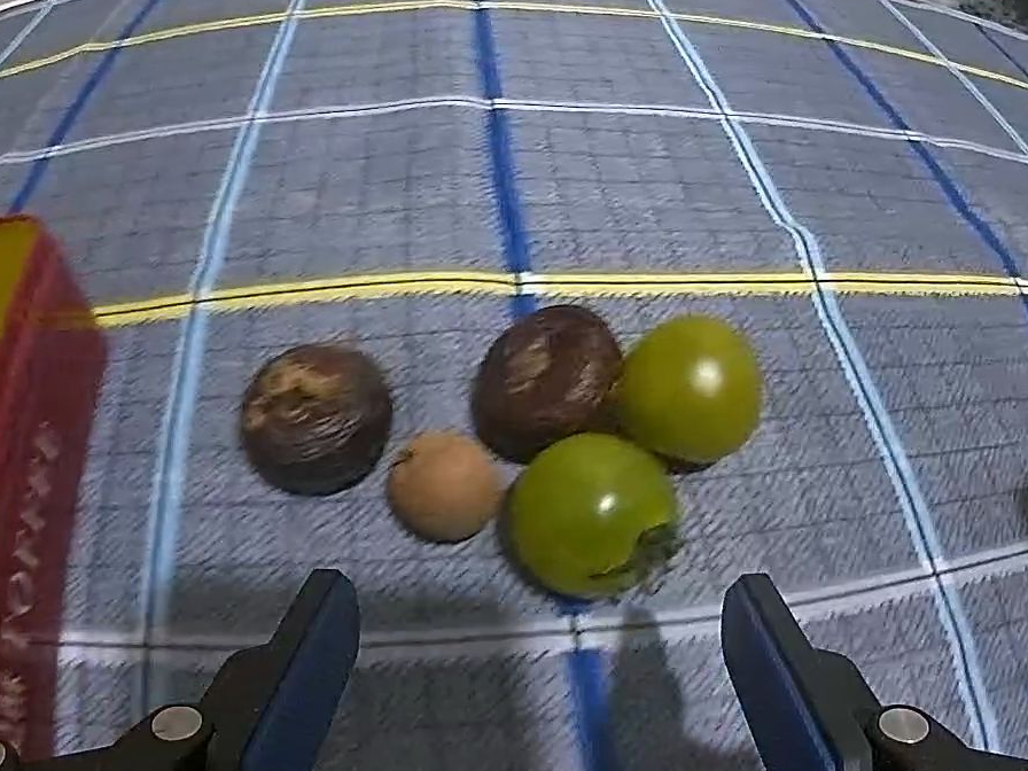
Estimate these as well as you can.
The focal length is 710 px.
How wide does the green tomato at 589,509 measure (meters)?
0.036 m
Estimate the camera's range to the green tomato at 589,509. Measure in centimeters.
14.2 cm
